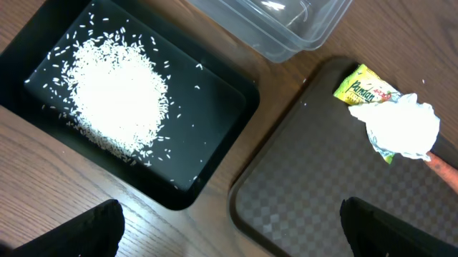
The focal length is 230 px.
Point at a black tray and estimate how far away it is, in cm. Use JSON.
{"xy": [215, 108], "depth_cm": 32.5}
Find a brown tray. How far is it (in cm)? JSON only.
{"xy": [317, 166], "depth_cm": 34.0}
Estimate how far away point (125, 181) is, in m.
0.297
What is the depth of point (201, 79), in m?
0.323
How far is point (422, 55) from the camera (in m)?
0.381
